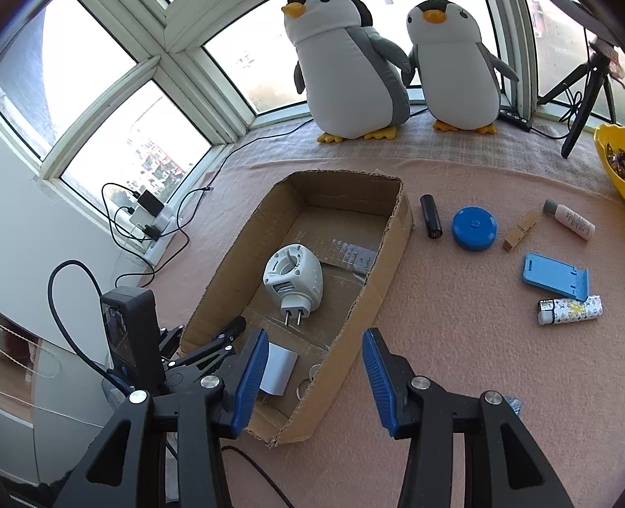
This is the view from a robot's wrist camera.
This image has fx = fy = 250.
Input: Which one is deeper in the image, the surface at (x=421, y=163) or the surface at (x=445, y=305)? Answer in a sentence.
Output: As for the surface at (x=445, y=305) and the surface at (x=421, y=163), the farther away is the surface at (x=421, y=163).
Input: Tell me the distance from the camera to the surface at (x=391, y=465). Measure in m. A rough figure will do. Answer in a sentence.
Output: Looking through the camera, the surface at (x=391, y=465) is about 0.15 m away.
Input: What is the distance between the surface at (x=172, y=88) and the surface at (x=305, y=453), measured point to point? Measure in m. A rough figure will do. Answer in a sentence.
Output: The distance from the surface at (x=172, y=88) to the surface at (x=305, y=453) is 0.81 m.
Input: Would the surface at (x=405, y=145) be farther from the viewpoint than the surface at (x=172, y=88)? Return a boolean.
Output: false
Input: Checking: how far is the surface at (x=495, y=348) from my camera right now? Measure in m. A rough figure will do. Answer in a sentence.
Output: Measured from the camera, the surface at (x=495, y=348) is 0.16 m away.
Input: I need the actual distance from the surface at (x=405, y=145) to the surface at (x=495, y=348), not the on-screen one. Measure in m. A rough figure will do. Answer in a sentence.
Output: A straight line from the surface at (x=405, y=145) to the surface at (x=495, y=348) would be 0.31 m long.
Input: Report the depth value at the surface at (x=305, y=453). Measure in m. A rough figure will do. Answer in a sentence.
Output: Looking through the camera, the surface at (x=305, y=453) is about 0.18 m away.
